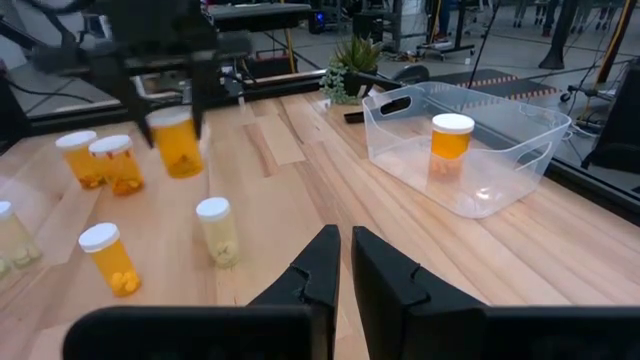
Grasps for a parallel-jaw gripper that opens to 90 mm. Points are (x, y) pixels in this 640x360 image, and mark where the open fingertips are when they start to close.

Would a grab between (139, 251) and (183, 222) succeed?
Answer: No

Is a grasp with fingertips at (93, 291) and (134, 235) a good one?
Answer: Yes

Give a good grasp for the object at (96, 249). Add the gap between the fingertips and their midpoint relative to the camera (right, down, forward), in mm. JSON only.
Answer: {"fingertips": [[80, 277], [142, 246]], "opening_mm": 48, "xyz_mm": [-170, 66, 266]}

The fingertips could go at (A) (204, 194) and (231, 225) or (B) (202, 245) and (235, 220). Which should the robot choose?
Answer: B

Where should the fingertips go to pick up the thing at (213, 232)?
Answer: [[192, 241], [247, 224]]

